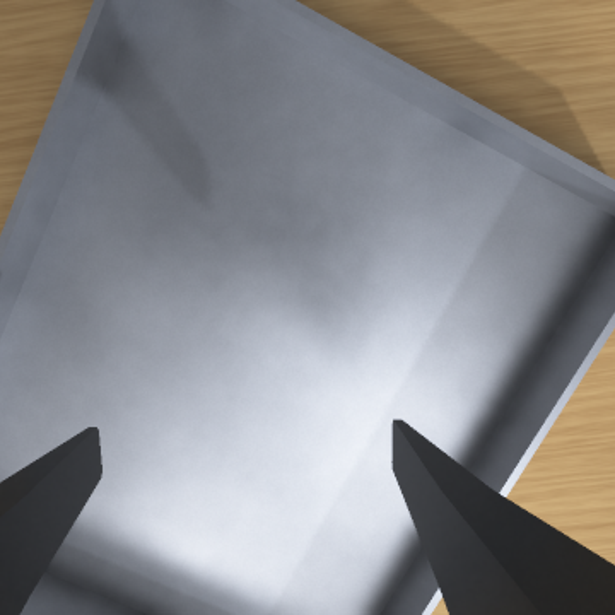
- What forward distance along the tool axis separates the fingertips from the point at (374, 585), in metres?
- About 0.048 m along the axis.
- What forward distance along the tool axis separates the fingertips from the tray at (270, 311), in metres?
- About 0.046 m along the axis.
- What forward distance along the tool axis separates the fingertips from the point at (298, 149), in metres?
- About 0.045 m along the axis.
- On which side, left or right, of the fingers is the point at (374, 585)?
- Right.
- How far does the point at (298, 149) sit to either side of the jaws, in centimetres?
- It's 1.7 cm right.
